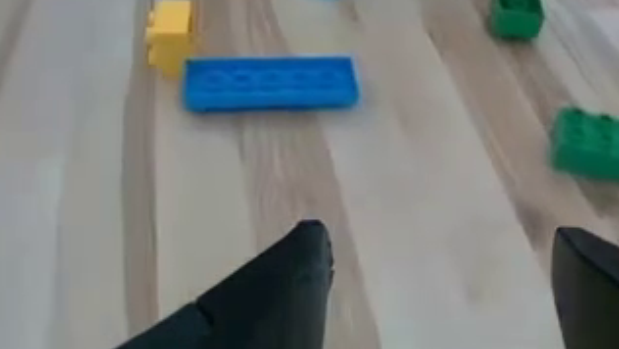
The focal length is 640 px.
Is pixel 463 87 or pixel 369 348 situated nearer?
pixel 369 348

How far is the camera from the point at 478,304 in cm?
28.7

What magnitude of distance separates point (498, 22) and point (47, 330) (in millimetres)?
318

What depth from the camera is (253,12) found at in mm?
429

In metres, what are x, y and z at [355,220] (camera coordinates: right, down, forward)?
(0.023, 0.023, 0.317)

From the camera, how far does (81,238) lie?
0.304 m

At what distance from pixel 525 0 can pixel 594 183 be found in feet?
0.492

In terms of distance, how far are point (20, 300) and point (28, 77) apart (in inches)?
5.74

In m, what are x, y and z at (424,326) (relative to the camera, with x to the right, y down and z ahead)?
(0.051, 0.066, 0.279)

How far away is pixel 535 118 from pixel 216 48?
0.201m

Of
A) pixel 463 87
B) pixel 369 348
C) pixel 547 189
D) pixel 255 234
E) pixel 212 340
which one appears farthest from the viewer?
pixel 463 87

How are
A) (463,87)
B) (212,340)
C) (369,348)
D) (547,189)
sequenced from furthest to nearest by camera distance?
(463,87), (547,189), (369,348), (212,340)

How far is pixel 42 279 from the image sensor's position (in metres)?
0.290

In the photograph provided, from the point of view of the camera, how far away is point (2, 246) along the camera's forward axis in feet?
0.982

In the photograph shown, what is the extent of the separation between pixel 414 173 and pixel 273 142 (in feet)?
0.257

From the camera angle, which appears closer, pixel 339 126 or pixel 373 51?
pixel 339 126

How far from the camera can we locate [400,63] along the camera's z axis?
400 mm

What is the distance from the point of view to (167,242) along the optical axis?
30.4 cm

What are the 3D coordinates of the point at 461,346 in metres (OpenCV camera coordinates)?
(0.066, 0.074, 0.274)

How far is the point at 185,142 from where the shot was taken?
13.67 inches

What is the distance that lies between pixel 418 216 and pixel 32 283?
177 millimetres

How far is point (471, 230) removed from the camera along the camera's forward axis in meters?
0.316
